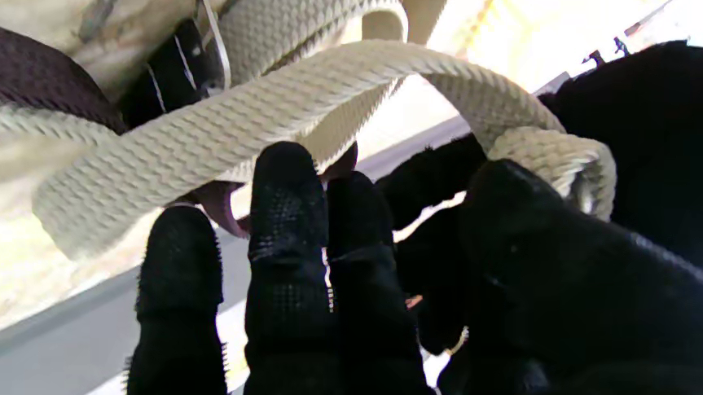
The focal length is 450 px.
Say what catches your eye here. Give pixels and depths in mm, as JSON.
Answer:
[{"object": "buckle", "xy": [198, 59], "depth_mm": 191}]

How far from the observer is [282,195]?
0.09 meters

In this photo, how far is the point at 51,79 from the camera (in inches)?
6.07

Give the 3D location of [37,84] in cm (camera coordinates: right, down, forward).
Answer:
(-9.9, -3.6, 14.7)

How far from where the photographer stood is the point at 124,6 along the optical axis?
174 millimetres

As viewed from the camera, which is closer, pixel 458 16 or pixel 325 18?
pixel 325 18

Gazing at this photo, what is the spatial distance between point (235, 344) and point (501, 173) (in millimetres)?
416

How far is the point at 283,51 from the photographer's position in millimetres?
202

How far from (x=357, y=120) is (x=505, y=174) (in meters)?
0.21

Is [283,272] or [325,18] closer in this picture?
[283,272]

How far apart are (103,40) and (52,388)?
0.33 meters

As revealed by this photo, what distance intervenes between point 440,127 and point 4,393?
65.9 centimetres

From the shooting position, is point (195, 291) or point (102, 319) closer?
point (195, 291)

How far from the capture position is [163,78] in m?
0.20

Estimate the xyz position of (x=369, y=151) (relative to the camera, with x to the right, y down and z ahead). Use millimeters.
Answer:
(27, -65, 645)

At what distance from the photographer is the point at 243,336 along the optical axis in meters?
0.45

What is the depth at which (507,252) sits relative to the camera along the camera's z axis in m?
0.08

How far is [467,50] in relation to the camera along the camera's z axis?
489mm
